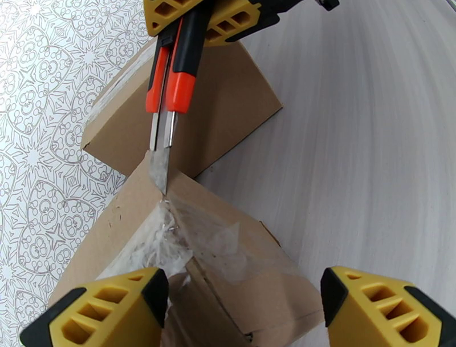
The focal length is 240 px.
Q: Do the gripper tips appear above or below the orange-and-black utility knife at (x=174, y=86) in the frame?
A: below
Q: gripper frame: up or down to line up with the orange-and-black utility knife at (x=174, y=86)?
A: up
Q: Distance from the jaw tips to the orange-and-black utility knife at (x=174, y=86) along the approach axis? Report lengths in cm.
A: 6.0 centimeters
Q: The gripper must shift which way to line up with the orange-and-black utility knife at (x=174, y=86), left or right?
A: left
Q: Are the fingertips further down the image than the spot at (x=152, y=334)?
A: no
